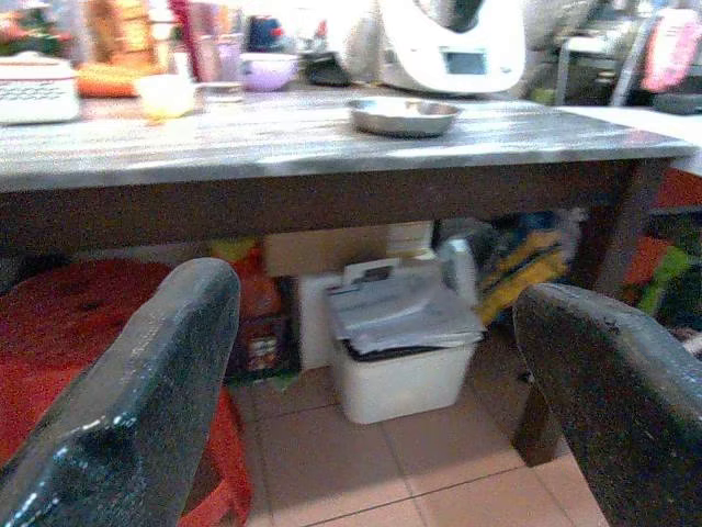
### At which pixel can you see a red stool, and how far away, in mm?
(66, 318), 626 mm

